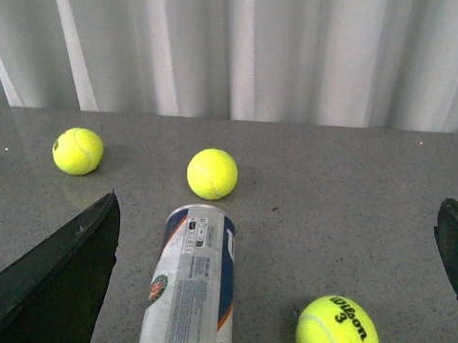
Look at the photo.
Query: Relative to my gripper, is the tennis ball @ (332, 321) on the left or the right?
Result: Right for the tennis ball @ (332, 321).
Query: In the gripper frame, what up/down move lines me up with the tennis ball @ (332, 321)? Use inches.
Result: Move the gripper 9.1 inches down.
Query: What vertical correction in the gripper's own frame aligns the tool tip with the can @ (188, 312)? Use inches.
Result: Move 8.7 inches down.
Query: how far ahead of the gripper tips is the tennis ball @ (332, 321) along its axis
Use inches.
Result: The tennis ball @ (332, 321) is 4.4 inches ahead.
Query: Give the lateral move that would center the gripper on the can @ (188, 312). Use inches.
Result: From here, 2.0 inches to the left.
